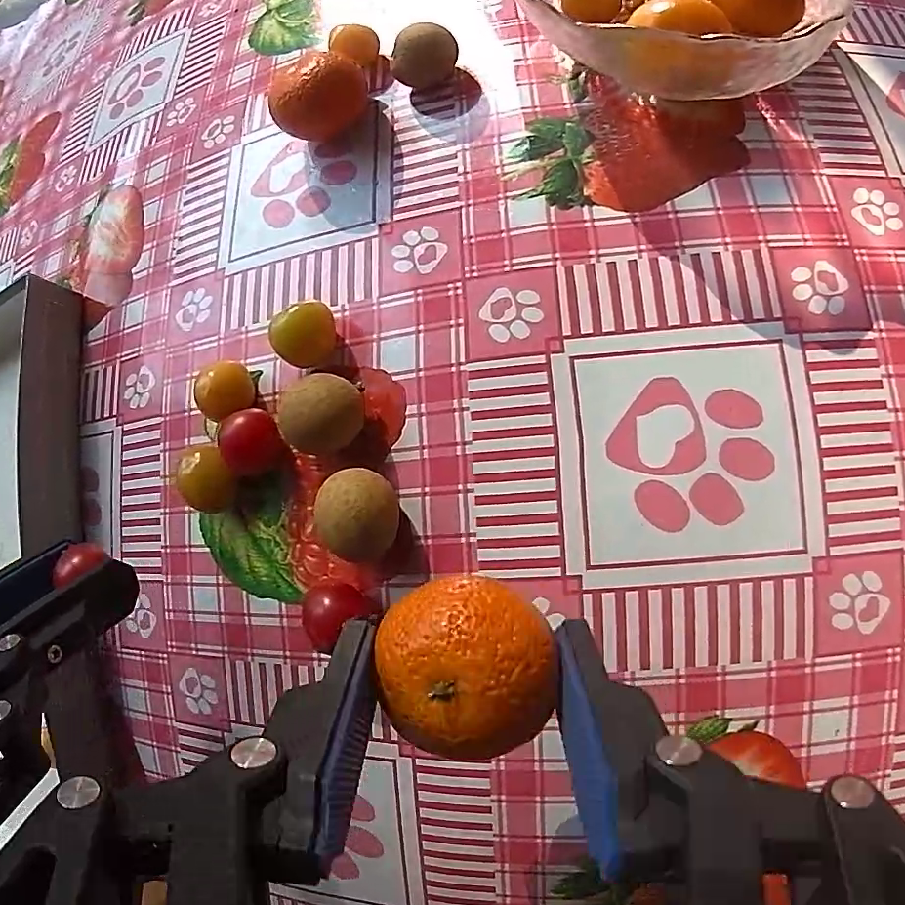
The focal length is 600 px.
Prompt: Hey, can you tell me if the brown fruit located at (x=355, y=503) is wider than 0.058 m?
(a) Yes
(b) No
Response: b

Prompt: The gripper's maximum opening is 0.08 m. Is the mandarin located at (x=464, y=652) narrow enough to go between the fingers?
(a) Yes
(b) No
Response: a

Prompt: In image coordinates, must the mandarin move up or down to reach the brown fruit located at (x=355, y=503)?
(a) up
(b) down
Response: a

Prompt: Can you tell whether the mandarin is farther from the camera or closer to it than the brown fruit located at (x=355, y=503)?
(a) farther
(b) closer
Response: b

